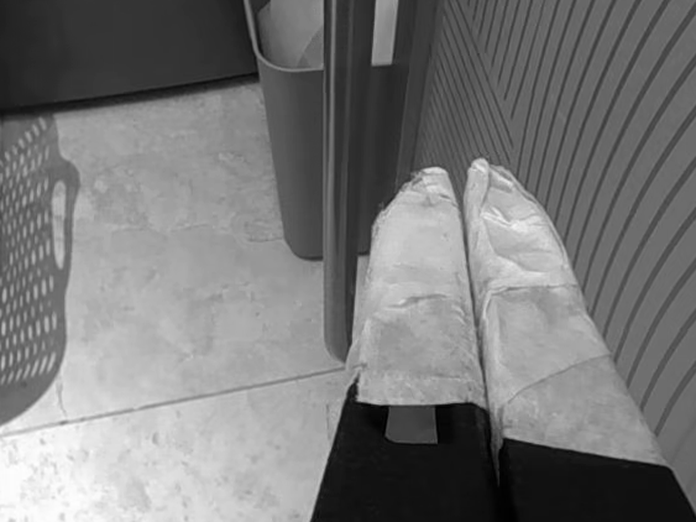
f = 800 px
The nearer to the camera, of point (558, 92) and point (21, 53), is point (558, 92).
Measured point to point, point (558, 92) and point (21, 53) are 699 mm apart.
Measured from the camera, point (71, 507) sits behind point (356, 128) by 270 mm.
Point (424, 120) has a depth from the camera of 478 mm.
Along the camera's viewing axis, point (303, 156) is 686 mm out.
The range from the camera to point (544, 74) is 332 mm.
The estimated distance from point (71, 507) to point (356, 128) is 466 mm.
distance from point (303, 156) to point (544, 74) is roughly 374 mm
